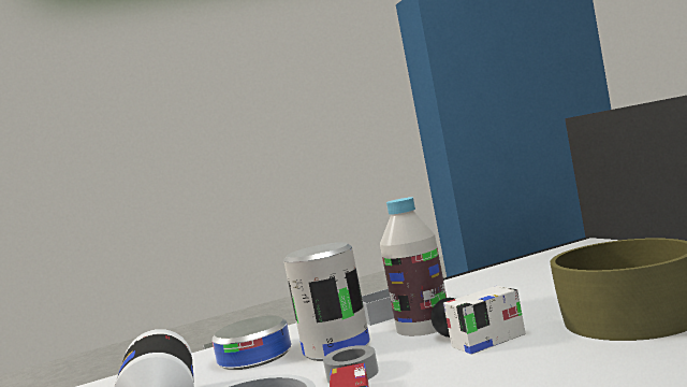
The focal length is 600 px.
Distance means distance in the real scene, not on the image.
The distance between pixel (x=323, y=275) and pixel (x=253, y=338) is 11 cm.
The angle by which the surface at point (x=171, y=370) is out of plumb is 38 deg.
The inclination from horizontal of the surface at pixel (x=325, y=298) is 90 deg.
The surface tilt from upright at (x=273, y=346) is 0 deg.
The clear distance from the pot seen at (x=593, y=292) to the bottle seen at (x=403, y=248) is 12 cm.
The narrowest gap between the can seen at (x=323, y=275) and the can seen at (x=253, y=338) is 2 cm.
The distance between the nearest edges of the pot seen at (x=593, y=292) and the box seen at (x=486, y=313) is 4 cm.
